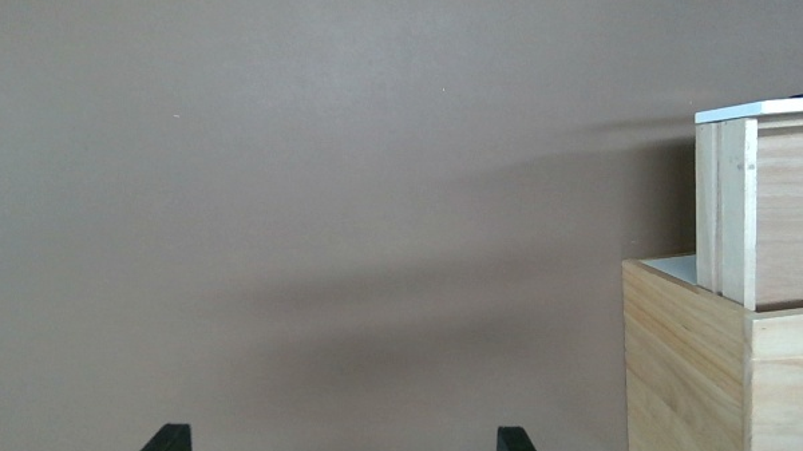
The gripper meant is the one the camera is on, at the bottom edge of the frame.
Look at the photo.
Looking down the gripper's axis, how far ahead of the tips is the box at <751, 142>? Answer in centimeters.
Estimated 21.3 cm.

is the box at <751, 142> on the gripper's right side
Yes

